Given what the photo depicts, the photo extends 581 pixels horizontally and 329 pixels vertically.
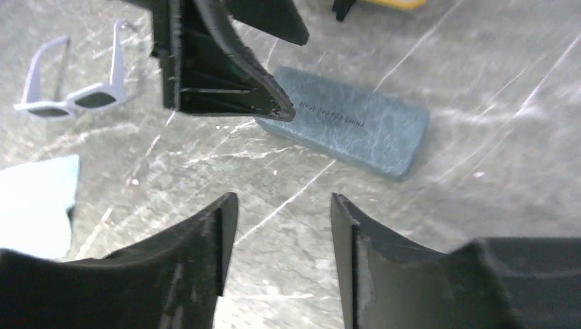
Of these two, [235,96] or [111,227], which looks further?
[111,227]

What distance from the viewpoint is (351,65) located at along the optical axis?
0.328m

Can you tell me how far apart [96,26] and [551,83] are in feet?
1.979

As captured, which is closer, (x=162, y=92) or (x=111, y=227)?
(x=162, y=92)

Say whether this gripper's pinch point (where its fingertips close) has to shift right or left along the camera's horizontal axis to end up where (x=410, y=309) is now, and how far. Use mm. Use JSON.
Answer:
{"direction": "right", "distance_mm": 28}

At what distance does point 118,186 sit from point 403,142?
33.3 cm

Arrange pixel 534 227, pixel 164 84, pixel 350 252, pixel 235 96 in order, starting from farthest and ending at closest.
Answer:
pixel 534 227
pixel 235 96
pixel 164 84
pixel 350 252

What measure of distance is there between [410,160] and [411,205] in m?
0.046

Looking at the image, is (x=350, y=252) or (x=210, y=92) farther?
(x=210, y=92)

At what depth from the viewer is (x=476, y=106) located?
0.923 feet

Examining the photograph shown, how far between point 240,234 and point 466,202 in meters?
0.215

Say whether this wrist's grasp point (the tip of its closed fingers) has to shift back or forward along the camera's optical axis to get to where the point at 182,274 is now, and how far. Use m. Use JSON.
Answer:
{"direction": "back", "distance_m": 0.070}

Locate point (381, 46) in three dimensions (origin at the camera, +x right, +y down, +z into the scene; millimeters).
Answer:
(95, -128, 325)

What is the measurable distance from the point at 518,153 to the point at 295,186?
20.5cm

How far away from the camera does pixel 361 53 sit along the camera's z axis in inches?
12.97

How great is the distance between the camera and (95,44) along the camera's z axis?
454mm

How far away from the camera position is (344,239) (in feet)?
0.373

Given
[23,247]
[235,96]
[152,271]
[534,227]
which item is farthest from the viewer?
[23,247]

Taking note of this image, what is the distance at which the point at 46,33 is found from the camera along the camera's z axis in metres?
0.494

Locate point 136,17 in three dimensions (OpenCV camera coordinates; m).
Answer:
(-0.243, -0.221, 0.447)

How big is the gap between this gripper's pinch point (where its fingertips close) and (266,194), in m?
0.163

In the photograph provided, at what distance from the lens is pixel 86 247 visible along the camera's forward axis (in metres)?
0.349

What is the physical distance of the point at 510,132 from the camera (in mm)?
267

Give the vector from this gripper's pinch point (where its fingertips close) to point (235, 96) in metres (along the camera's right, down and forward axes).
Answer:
(-0.034, -0.063, 0.046)

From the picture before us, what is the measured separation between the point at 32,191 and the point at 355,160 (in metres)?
0.430

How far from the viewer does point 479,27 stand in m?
0.303

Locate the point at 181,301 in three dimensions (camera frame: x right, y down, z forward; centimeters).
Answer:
(-3.1, 3.7, 7.9)
